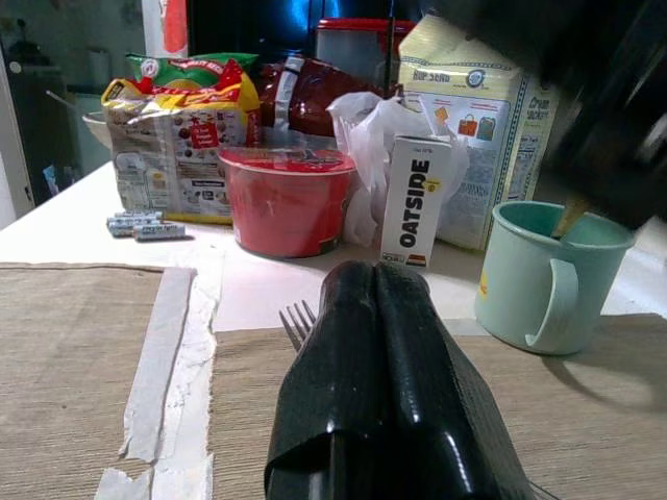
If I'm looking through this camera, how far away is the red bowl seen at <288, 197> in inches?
14.1 inches
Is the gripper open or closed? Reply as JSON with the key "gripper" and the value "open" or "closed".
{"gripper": "closed"}
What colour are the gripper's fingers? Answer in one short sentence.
The gripper's fingers are black.
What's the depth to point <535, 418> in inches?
8.8 inches
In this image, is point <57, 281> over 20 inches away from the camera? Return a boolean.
False
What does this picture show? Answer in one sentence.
A black gripper reaches over a table holding a fork, a mug, a small carton, a tub, batteries and several food packages.
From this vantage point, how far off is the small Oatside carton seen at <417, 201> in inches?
14.2 inches
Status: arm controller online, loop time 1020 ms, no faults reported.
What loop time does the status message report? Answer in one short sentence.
The reported loop time is 1020 ms.
